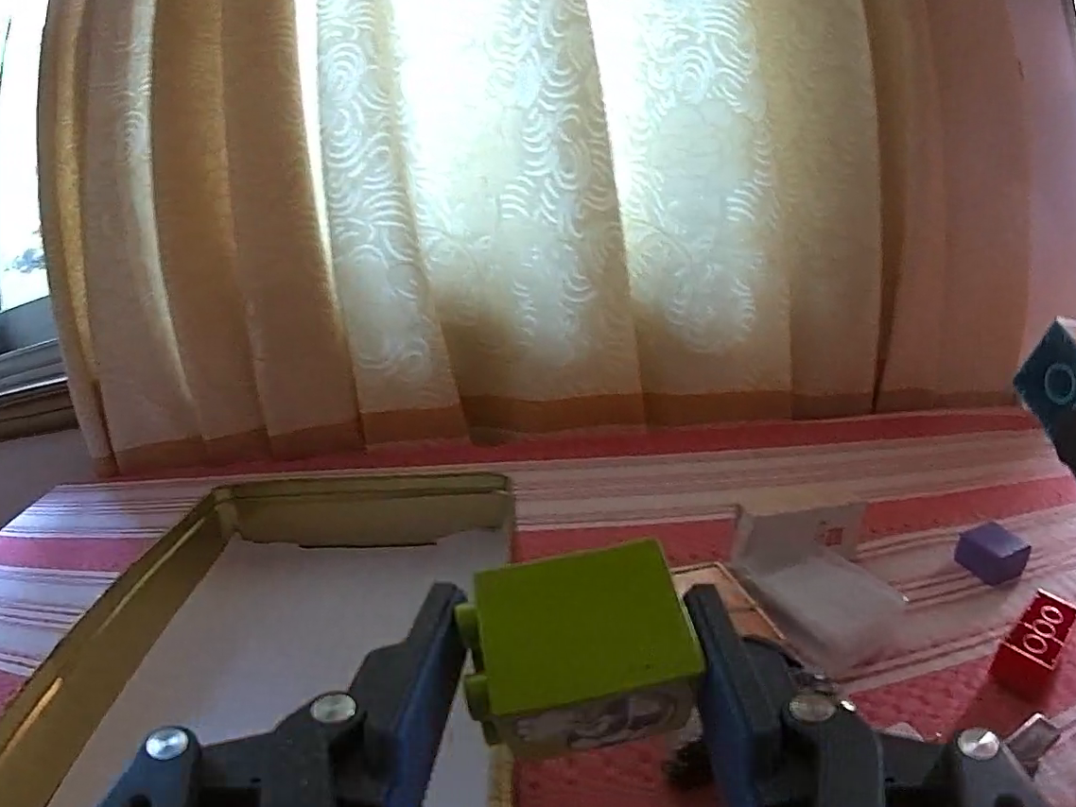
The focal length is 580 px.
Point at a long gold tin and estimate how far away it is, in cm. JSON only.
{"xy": [115, 618], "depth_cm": 20.6}
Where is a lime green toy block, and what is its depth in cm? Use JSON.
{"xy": [583, 637], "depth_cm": 9.9}
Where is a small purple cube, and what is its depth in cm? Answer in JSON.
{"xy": [992, 551], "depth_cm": 27.2}
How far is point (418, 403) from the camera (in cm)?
49.2
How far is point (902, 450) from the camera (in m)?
0.473
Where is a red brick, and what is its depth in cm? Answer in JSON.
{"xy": [1036, 642], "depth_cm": 19.5}
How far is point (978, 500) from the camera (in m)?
0.374
